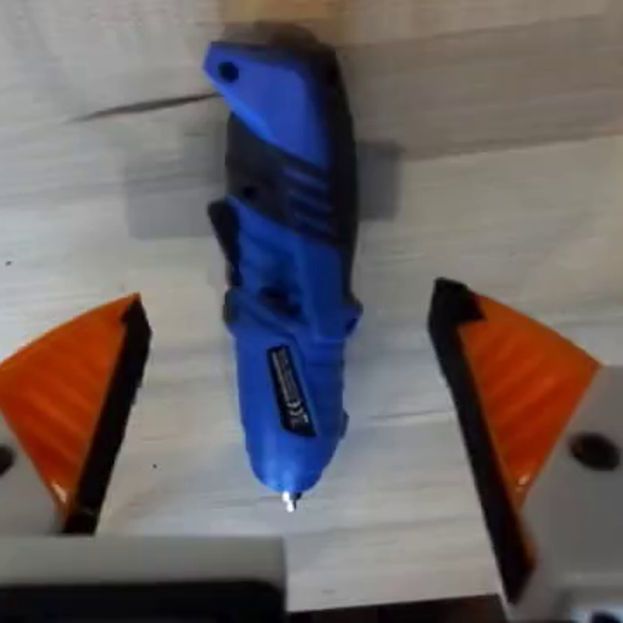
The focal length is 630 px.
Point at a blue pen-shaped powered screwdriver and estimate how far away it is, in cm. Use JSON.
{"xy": [284, 312], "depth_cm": 24.3}
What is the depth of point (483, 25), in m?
0.248
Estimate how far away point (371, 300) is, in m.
0.301
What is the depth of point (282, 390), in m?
0.264
